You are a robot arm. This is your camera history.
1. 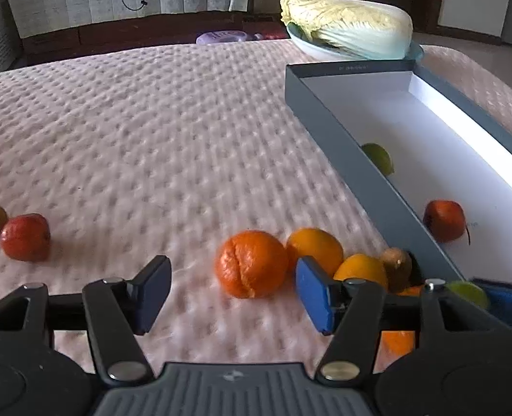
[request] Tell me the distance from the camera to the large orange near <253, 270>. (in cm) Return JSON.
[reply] {"answer_cm": 18.8}
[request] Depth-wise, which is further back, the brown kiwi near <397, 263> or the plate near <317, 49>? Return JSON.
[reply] {"answer": "plate"}
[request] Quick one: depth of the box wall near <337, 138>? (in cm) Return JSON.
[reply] {"answer_cm": 27.5}
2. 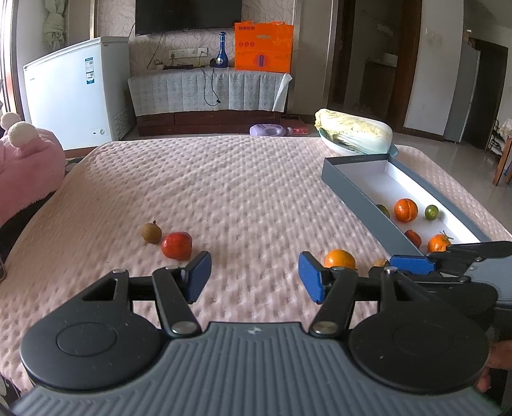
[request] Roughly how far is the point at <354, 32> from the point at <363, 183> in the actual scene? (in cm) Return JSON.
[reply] {"answer_cm": 337.5}
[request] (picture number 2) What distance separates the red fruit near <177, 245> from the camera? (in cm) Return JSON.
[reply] {"answer_cm": 24.5}
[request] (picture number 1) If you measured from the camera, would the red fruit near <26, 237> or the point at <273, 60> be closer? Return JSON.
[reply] {"answer": "red fruit near <26, 237>"}
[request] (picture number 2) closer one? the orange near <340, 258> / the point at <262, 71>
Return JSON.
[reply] {"answer": "orange near <340, 258>"}
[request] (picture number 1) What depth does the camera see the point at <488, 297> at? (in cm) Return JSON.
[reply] {"answer_cm": 11.9}
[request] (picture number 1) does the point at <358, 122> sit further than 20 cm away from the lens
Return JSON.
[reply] {"answer": true}
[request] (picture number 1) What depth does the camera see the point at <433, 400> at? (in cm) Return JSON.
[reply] {"answer_cm": 5.2}
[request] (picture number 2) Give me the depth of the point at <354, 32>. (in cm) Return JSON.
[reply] {"answer_cm": 253.8}
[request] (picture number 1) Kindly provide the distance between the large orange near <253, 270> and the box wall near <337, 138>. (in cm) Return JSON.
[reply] {"answer_cm": 13.9}
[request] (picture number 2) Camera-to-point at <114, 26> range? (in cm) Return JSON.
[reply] {"answer_cm": 144.1}
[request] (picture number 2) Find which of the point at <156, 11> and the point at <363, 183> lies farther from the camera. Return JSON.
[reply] {"answer": "point at <156, 11>"}
